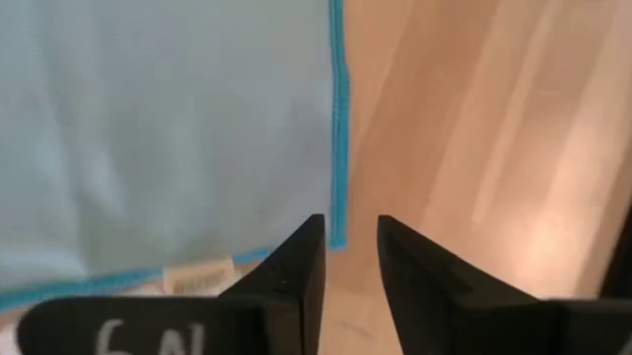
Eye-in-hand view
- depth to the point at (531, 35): 0.182m
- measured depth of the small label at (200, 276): 0.125m
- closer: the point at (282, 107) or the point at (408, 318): the point at (408, 318)
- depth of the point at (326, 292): 0.150m
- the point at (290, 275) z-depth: 0.069m
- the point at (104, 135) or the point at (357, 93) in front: the point at (104, 135)
